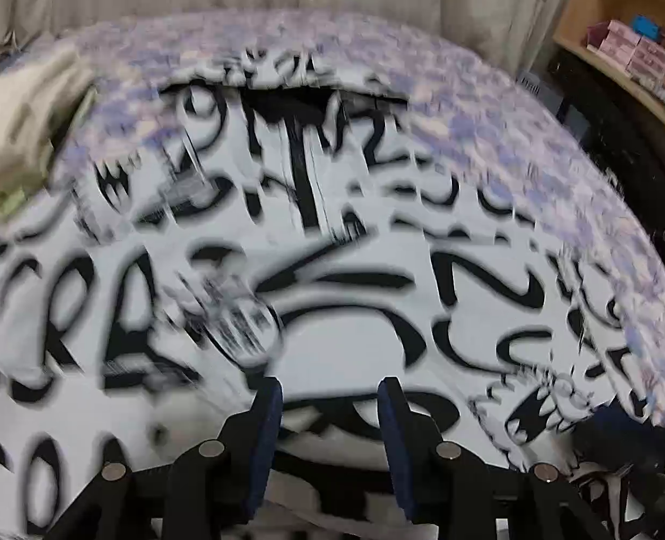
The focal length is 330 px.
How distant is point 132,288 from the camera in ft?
0.564

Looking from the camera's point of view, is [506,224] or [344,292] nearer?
[344,292]

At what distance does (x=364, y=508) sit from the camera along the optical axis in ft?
0.402

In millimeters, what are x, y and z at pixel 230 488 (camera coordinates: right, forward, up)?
(-23, 59, -48)

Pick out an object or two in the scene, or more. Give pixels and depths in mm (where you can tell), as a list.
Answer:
- wooden shelf [651,73]
- shirt [288,99]: 315 mm
- bed [515,117]

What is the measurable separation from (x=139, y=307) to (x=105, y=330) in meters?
0.025

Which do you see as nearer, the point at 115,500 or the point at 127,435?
the point at 115,500

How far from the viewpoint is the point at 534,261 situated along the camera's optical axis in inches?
9.84

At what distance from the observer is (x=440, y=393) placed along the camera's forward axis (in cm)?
16.8

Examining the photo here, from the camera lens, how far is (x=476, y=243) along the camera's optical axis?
0.803 feet

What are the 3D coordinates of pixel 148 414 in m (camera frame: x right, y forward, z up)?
(-0.090, 0.132, -0.069)

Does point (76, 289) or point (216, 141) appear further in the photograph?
point (216, 141)

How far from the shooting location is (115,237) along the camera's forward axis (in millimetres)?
187

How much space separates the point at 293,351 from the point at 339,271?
6.0 centimetres

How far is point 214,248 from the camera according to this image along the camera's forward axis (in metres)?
0.201

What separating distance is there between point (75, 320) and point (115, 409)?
0.062m

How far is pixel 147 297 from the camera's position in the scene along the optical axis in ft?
0.561

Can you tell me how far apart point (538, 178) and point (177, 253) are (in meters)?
0.416
